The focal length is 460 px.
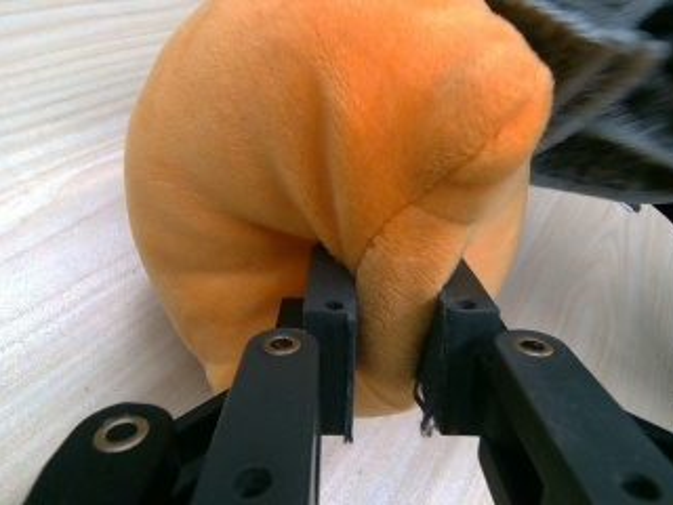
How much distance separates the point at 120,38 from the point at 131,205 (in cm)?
17.8

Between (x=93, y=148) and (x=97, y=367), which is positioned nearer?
(x=97, y=367)

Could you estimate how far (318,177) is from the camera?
0.080 metres

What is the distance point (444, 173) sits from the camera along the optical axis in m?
0.071

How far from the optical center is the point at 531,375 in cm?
6.4

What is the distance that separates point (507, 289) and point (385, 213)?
0.183m

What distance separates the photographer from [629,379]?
237mm

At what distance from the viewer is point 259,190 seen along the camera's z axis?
0.279 feet

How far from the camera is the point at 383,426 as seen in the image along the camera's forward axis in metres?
0.164

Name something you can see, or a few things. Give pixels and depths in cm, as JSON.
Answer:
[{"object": "orange plush toy", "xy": [337, 169], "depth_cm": 7.7}]

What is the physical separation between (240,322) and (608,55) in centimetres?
12.2

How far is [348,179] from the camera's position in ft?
0.251

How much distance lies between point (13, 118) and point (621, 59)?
21.1 centimetres

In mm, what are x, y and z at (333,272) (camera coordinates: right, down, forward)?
(-1, 4, 89)

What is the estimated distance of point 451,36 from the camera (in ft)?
0.223

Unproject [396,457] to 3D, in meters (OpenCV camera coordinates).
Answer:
(0.021, 0.072, 0.159)

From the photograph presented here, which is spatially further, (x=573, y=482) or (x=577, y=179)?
(x=577, y=179)

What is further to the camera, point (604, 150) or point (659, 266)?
point (659, 266)
